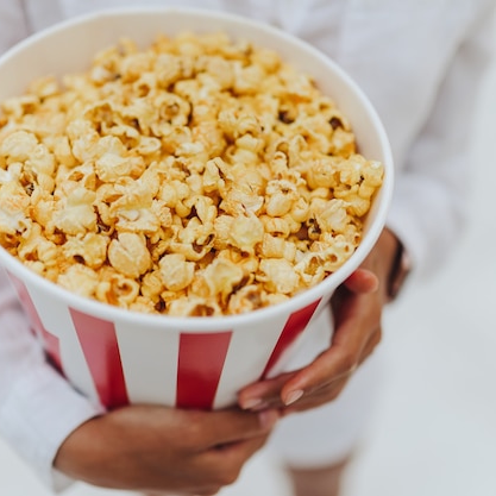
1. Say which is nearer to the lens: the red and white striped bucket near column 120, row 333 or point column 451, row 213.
The red and white striped bucket near column 120, row 333.
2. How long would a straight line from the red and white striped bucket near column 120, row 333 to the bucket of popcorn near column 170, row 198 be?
0.065 m.
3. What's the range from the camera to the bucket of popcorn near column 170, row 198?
0.500 m.
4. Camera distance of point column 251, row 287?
0.487 m.
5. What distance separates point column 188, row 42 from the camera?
0.571 m.
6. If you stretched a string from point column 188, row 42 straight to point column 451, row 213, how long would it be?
0.218 m.
